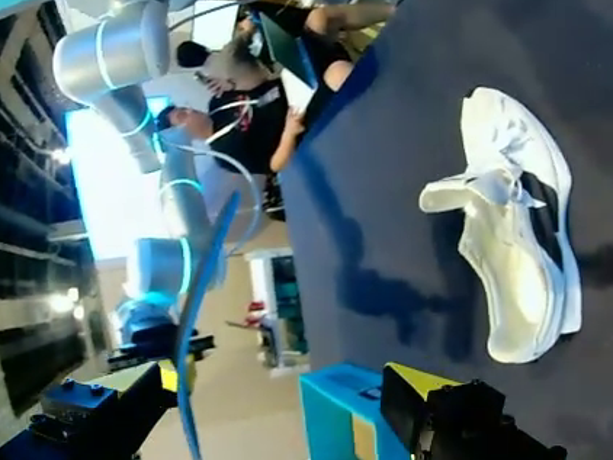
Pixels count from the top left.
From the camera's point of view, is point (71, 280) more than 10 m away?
no
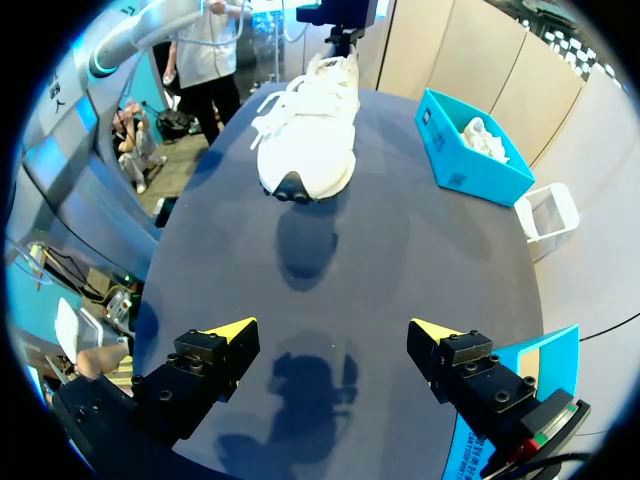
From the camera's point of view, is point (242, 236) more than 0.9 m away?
no
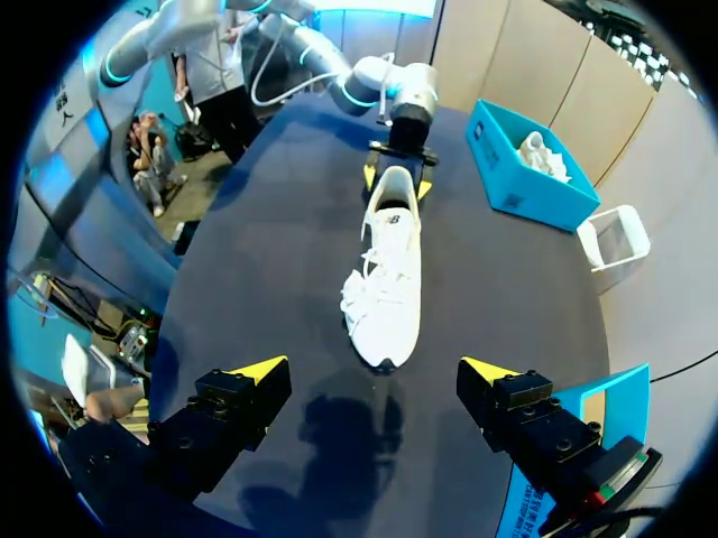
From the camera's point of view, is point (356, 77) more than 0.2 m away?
yes
